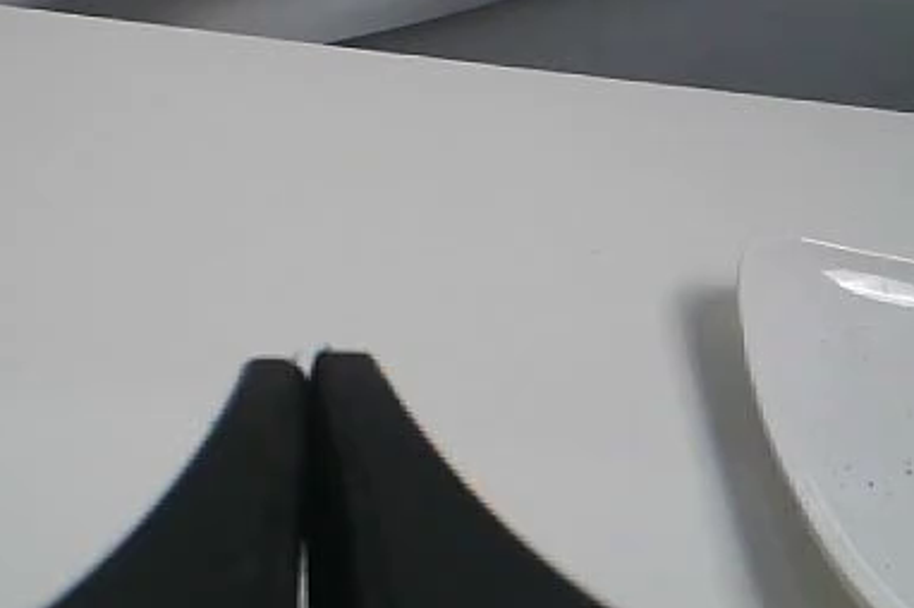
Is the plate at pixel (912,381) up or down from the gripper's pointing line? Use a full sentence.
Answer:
In the gripper's frame, the vertical direction toward the plate at pixel (912,381) is down.
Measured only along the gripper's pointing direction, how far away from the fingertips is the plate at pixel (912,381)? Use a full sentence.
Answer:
Counting only the direction the gripper points, the plate at pixel (912,381) is ahead of the jaw tips by 281 mm.
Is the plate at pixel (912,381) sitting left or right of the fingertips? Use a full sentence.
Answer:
From the hand's current position, the plate at pixel (912,381) is to the right.
